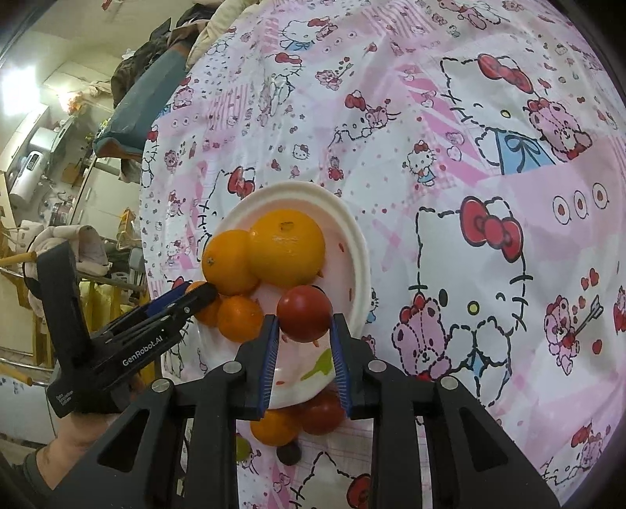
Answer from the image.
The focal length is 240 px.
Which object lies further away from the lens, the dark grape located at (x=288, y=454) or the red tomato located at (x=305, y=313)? The dark grape
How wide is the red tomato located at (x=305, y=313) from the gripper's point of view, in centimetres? About 2.9 cm
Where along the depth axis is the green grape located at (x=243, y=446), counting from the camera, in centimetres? About 18.6 cm
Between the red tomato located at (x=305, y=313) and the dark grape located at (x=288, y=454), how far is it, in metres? About 0.146 m
